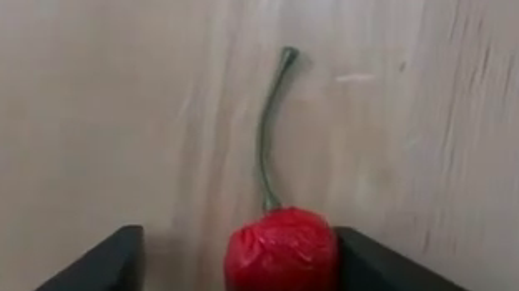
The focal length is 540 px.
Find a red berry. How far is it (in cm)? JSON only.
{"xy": [283, 261], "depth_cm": 9.1}
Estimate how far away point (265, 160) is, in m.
0.111
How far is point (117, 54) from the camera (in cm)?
11.6
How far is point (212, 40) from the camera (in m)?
0.113
